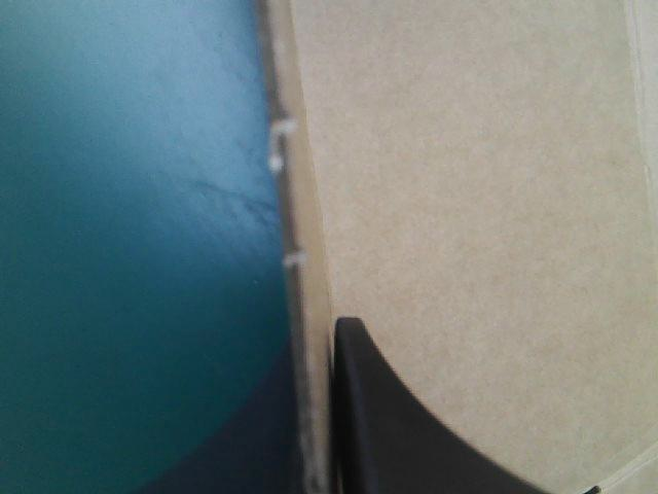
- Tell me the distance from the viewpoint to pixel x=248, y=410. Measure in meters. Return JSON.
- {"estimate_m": 0.078}
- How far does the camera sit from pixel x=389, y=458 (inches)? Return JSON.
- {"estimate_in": 2.6}
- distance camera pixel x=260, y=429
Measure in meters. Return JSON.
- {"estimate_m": 0.073}
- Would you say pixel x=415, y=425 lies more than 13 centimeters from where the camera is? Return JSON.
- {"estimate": false}
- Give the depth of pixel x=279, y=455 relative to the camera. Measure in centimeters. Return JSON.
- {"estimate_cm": 6.6}
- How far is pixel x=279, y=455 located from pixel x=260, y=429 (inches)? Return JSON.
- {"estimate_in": 0.3}
